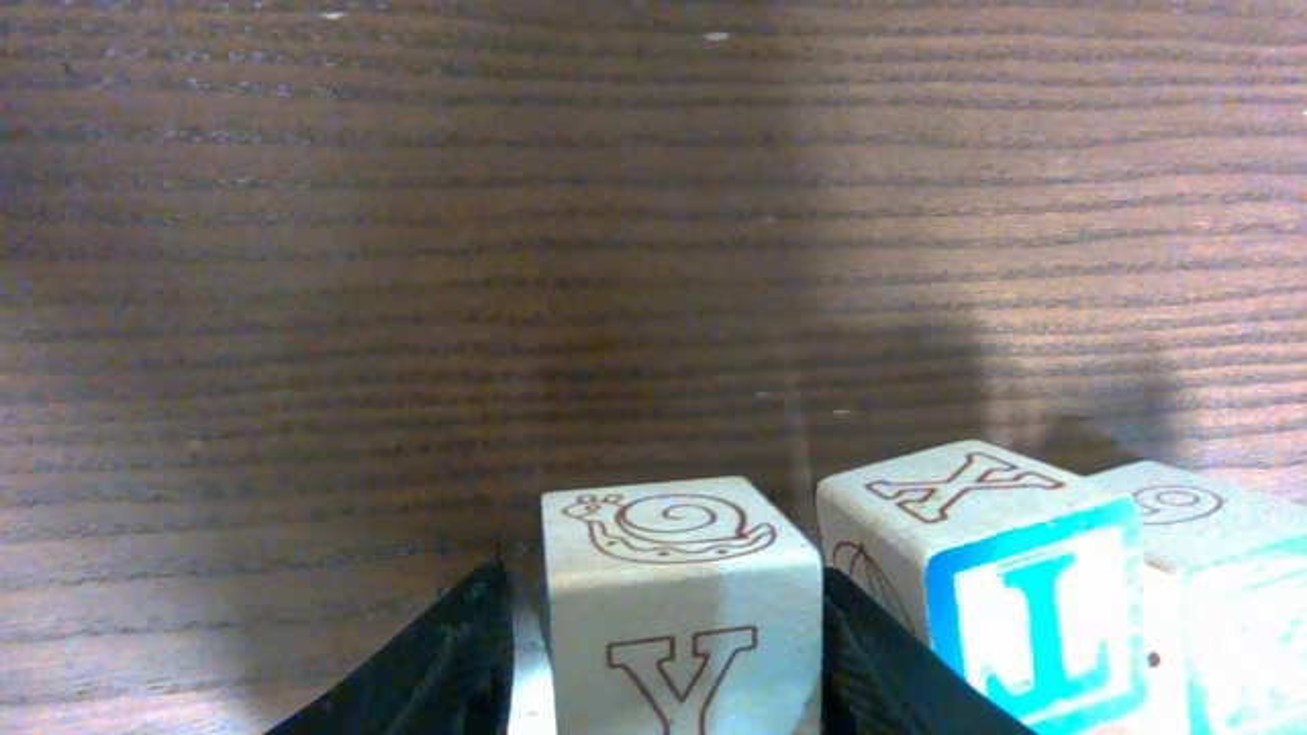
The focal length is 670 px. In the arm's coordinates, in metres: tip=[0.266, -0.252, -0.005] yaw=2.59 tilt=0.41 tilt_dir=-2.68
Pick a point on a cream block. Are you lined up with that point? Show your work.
Cream block: pixel (681, 611)
Spot straight below the gripper: (651, 602)
Gap right in the image ≈ -0.002 m
Gap up in the image ≈ 0.008 m
Image right, in the arm's axes = (cos(yaw), sin(yaw)) = (cos(2.59), sin(2.59)) = (-0.852, 0.524)
Image up, in the arm's axes = (-sin(yaw), cos(yaw)) = (-0.524, -0.852)
Move = gap right · image right + gap up · image up = -0.002 · (-0.852, 0.524) + 0.008 · (-0.524, -0.852) = (-0.002, -0.008) m
New position = tip + move = (0.266, -0.252) + (-0.002, -0.008) = (0.264, -0.260) m
Length of the move = √((-0.002)² + (-0.008)²) = 0.008 m
Lined up (within 0.02 m)? 0.008 < 0.02, so yes
